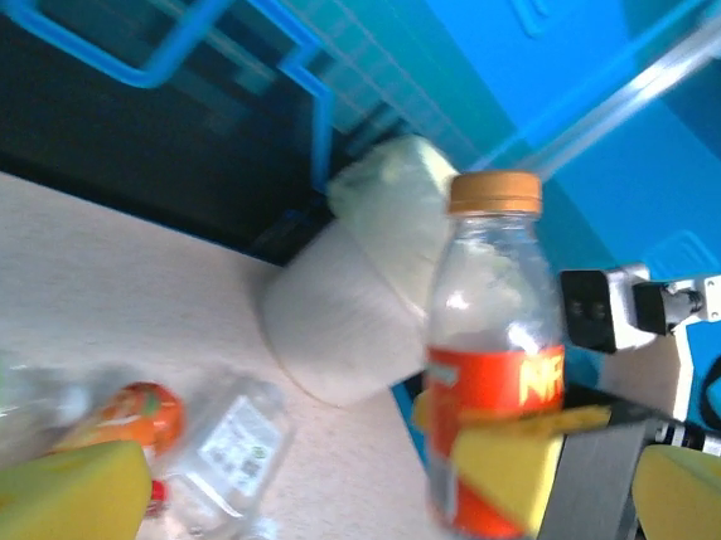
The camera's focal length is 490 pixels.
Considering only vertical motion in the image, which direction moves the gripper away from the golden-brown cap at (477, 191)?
down
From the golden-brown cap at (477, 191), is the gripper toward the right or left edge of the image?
left
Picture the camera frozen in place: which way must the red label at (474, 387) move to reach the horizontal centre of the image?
left
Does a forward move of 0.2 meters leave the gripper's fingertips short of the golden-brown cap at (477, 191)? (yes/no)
No
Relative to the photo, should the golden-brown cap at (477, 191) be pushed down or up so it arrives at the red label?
down
